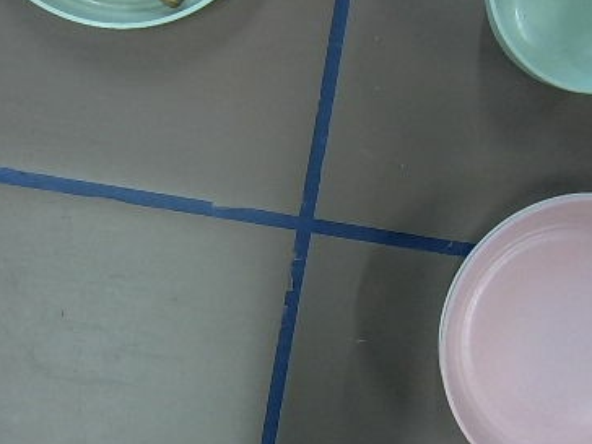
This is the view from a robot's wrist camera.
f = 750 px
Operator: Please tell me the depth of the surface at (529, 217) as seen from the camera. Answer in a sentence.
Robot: It's roughly 19.7 inches from the lens.
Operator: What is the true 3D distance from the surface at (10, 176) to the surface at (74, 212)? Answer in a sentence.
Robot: I'd say 1.9 inches.
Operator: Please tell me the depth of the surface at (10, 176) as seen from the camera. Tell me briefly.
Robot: Estimated at 19.8 inches.
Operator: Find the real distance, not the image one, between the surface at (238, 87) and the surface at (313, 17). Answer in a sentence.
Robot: The distance is about 2.7 inches.
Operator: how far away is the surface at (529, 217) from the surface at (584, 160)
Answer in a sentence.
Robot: They're about 2.7 inches apart.
